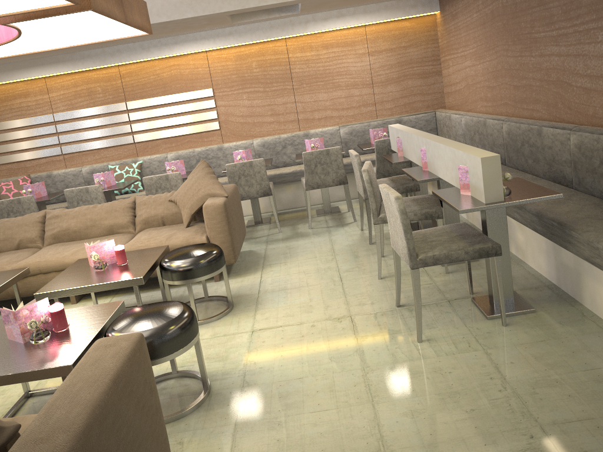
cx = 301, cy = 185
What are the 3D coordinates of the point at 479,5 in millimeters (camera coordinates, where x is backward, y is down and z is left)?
(-4819, -1667, -1649)

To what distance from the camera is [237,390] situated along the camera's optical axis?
2.47m

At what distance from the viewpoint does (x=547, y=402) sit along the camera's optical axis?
2.03m

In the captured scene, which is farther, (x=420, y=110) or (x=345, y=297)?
(x=420, y=110)

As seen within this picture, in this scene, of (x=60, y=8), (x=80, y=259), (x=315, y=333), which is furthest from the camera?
(x=80, y=259)

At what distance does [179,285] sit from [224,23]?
3.03m

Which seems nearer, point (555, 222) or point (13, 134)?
point (555, 222)

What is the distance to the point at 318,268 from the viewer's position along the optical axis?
156 inches

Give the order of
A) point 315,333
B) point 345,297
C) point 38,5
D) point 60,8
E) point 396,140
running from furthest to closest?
point 396,140 → point 345,297 → point 315,333 → point 60,8 → point 38,5

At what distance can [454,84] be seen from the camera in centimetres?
592

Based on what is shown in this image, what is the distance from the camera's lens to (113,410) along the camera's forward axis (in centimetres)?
143

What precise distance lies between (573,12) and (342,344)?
2.51 m

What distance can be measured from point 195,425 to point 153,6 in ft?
12.9

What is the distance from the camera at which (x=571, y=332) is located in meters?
2.51

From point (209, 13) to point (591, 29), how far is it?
326cm

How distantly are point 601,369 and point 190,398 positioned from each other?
5.98 feet

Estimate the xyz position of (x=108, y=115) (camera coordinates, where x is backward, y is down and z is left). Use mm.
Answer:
(-6372, -850, 2360)

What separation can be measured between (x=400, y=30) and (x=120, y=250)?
437 centimetres

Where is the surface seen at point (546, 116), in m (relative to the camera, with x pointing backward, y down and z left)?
(-3.87, -0.51, -1.82)

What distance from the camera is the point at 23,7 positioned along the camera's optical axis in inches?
94.0

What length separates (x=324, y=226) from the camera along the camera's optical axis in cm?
511

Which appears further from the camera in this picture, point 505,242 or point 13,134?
point 13,134

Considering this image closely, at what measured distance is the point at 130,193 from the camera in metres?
6.18
